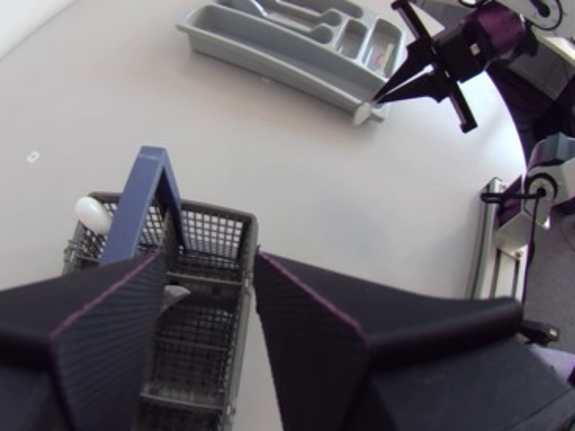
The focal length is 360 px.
Camera-to-surface at 209,347 range (millimeters)? Reply in plain English.
That's 331 mm.
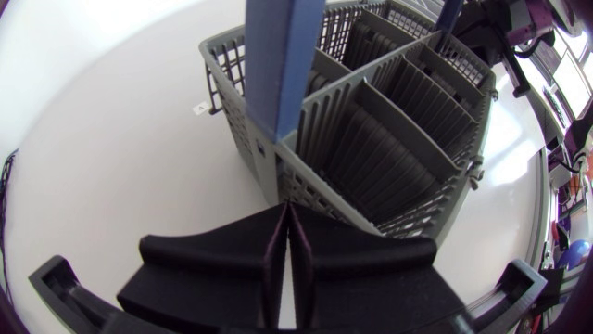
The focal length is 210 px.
Camera-to-surface at 365,179 range (millimeters)? Reply in plain English.
That's 159 mm.
